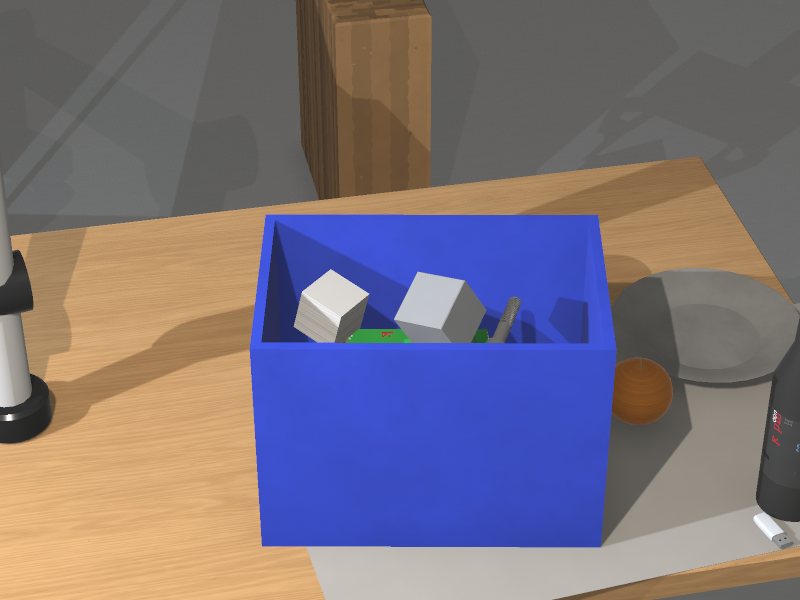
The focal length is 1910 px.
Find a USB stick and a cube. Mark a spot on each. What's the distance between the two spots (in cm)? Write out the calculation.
USB stick: pixel (772, 530), depth ≈ 169.2 cm
Cube: pixel (439, 310), depth ≈ 162.9 cm
Offset in the image plane ≈ 35.6 cm
Depth offset = 169.2 - 162.9 = 6.3 cm
Total distance = sqrt(offset in the image plane^2 + depth offset^2) = sqrt(35.6^2 + 6.3^2) = 36.2 cm
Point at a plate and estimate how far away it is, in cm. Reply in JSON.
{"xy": [705, 324], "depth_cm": 194.6}
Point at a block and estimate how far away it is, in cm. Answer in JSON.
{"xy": [331, 309], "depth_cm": 164.2}
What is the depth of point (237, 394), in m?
1.86
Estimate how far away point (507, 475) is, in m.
1.64
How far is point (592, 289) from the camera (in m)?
1.67
